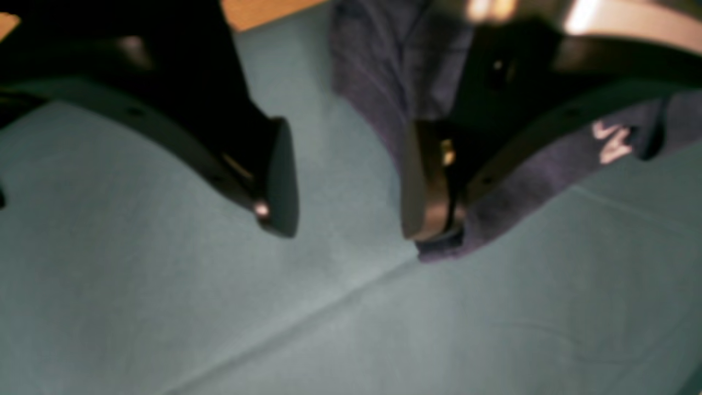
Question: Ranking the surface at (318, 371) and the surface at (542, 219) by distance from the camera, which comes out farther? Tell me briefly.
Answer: The surface at (542, 219) is more distant.

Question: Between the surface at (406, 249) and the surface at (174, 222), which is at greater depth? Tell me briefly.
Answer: The surface at (406, 249) lies farther out.

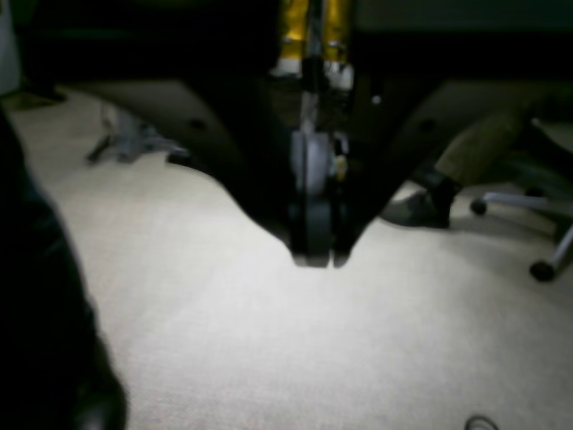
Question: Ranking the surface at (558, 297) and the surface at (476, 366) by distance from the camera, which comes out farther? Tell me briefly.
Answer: The surface at (558, 297) is more distant.

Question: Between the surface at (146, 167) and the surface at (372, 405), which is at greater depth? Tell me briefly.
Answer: The surface at (146, 167) lies farther out.

